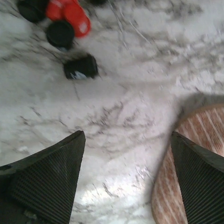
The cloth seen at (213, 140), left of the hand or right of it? Right, as far as I can tell.
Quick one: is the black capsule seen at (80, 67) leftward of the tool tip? Yes.
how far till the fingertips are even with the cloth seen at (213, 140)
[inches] Looks like 1.8 in.
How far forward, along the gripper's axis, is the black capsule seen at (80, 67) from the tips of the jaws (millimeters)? The black capsule seen at (80, 67): 121 mm.
